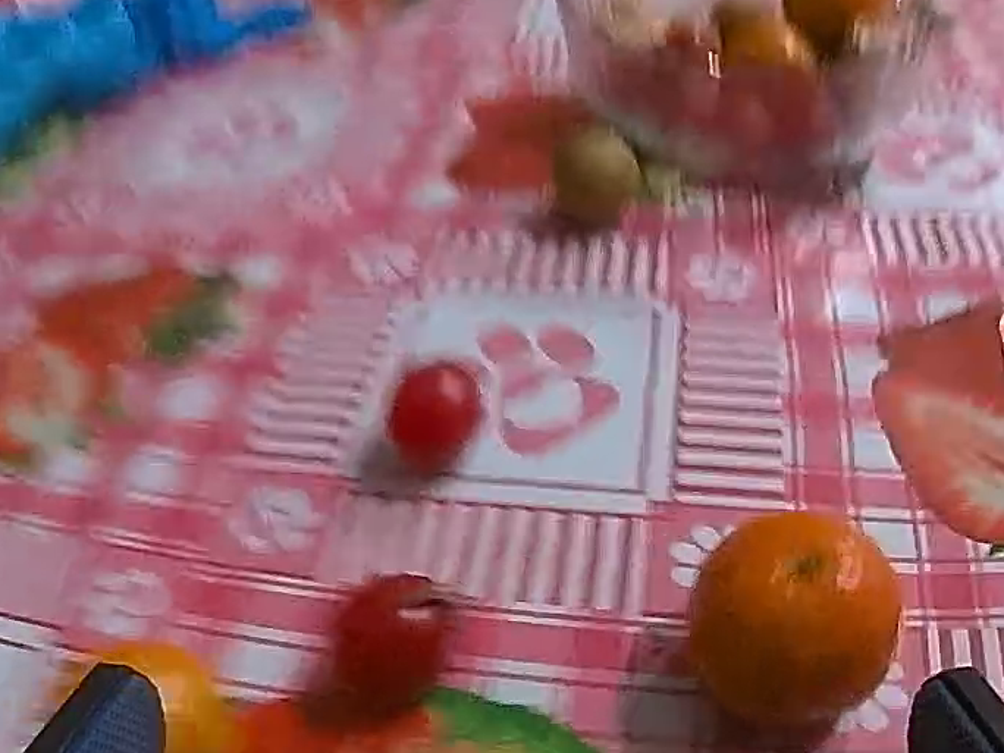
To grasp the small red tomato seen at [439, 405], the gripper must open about 2.1 centimetres.
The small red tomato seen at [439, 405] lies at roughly 19.7 centimetres from the camera.
